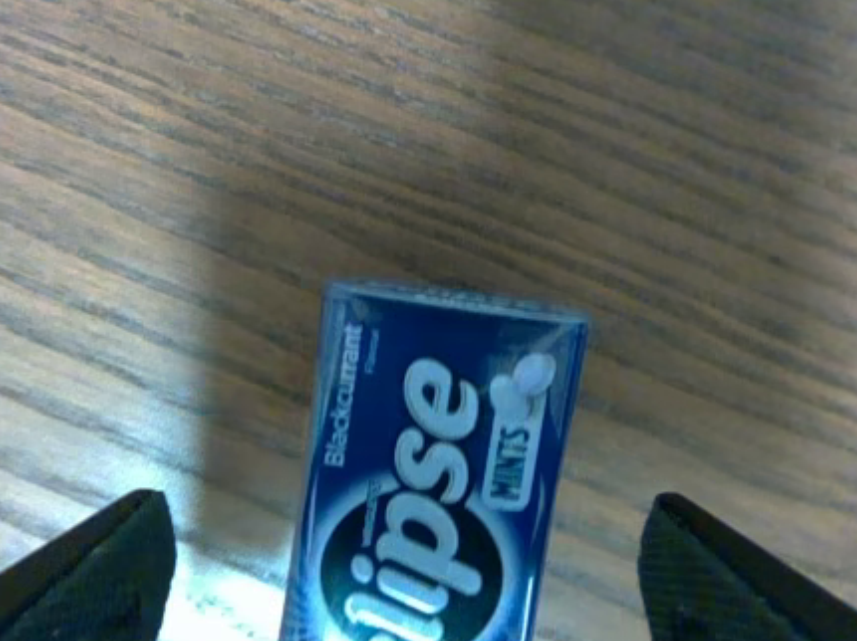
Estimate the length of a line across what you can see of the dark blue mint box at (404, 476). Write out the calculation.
Physical size ≈ 3.5 cm
Edges: (309, 464), (552, 497)
Apparent size = sqrt((552 - 309)^2 + (497 - 464)^2) = 245 px
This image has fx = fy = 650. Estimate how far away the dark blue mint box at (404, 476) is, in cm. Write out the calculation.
Distance from the camera = focal length * physical size / apparent size = 650 * 3.5 / 245 = 9.3 cm
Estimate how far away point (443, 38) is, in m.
0.111
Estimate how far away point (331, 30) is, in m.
0.111
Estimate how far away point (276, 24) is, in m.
0.111
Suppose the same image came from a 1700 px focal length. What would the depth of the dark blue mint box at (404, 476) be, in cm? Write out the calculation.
Distance from the camera = focal length * physical size / apparent size = 1700 * 3.5 / 245 = 24.3 cm
